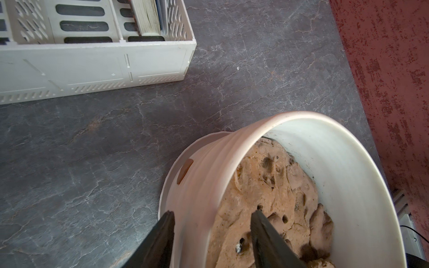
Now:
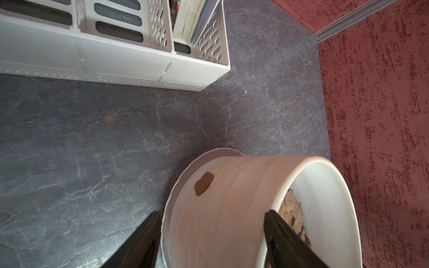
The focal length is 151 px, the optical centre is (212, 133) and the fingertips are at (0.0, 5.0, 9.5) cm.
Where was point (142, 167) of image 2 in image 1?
[133, 167]
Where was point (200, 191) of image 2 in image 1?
[180, 180]
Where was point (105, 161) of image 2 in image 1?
[96, 167]
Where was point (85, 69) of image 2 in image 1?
[54, 83]
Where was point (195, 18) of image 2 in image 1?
[152, 1]
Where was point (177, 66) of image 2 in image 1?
[136, 56]
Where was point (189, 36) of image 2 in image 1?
[157, 25]
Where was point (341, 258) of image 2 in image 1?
[373, 237]
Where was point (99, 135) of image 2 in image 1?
[86, 143]
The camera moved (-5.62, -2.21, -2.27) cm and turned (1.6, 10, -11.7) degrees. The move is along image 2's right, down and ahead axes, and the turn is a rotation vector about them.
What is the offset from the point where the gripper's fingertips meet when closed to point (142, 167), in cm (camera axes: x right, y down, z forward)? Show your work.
In image 1: (133, 167)
Lens distortion: small
With the camera's turn undone = (133, 167) rotated by (-1.6, -10, 11.7) degrees = (88, 154)
Shift in x = 88 - 142 = -54 px
Pixels from centre = 88 - 212 = -124 px
Depth = (focal length * move right - pixels from centre * move ahead) / shift = (151 * (-5.62) - (-124) * (-2.27)) / (-54) = (-848.62 - 281.48) / (-54) = -1130.1 / (-54) = 20.9 cm
Right of the camera ~ -9.8 cm
Down from the camera ~ 4.5 cm
Offset = (right, down, depth) - fingertips = (-9.8, 4.5, 20.9) - (0.0, 5.0, 9.5) = (-9.8, -0.5, 11.4) cm
Between the fingers? no
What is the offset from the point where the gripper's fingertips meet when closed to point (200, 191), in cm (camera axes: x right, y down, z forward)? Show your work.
In image 1: (180, 180)
Lens distortion: small
With the camera's turn undone = (180, 180) rotated by (-1.6, -10, 11.7) degrees = (141, 177)
Shift in x = 141 - 200 = -59 px
Pixels from centre = 141 - 212 = -71 px
Depth = (focal length * move right - pixels from centre * move ahead) / shift = (151 * (-5.62) - (-71) * (-2.27)) / (-59) = (-848.62 - 161.17) / (-59) = -1009.79 / (-59) = 17.1 cm
Right of the camera ~ -1.4 cm
Down from the camera ~ 6.2 cm
Offset = (right, down, depth) - fingertips = (-1.4, 6.2, 17.1) - (0.0, 5.0, 9.5) = (-1.4, 1.2, 7.6) cm
Between the fingers? no
